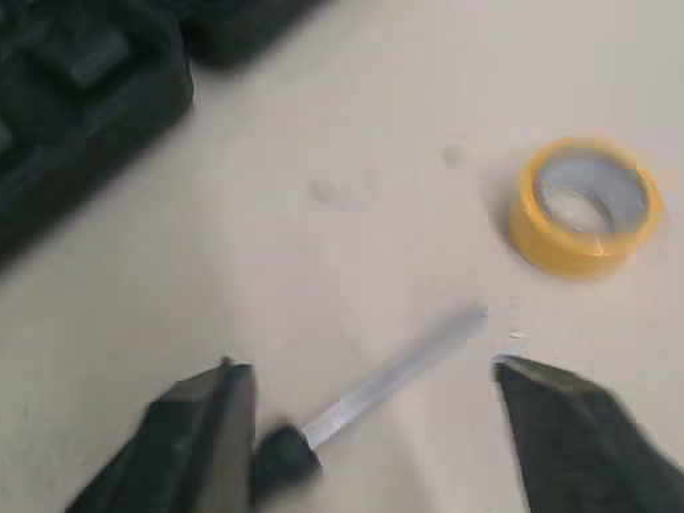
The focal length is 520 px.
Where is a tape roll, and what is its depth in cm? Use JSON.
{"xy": [588, 171], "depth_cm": 17.3}
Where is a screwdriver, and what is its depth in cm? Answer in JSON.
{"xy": [285, 462], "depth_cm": 14.1}
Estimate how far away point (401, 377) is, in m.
0.159
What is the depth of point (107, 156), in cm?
18.7
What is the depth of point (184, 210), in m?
0.186
